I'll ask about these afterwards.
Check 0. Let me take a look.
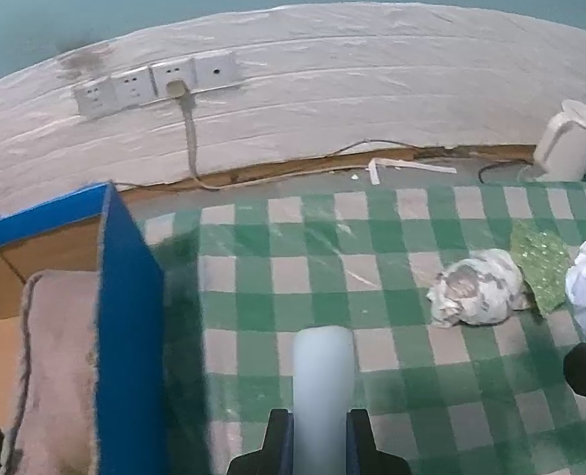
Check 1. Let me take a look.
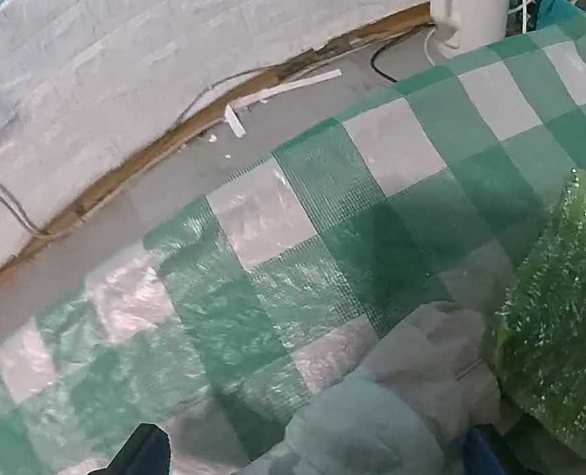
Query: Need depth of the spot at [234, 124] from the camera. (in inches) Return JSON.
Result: {"value_in": 28}
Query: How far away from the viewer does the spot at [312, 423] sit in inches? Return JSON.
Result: {"value_in": 4}
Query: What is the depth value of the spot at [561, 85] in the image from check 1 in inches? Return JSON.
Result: {"value_in": 7}
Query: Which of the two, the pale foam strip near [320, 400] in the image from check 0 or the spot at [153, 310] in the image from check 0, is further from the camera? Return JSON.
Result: {"value": "spot at [153, 310] in the image from check 0"}
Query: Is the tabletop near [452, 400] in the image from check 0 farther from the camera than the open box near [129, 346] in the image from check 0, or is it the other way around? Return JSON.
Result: {"value": "tabletop"}
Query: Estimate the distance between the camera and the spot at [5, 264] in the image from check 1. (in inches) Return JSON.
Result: {"value_in": 27}
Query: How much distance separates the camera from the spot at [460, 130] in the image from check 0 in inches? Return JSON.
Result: {"value_in": 38}
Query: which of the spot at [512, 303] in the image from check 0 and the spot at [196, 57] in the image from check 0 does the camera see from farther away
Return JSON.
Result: {"value": "spot at [196, 57] in the image from check 0"}
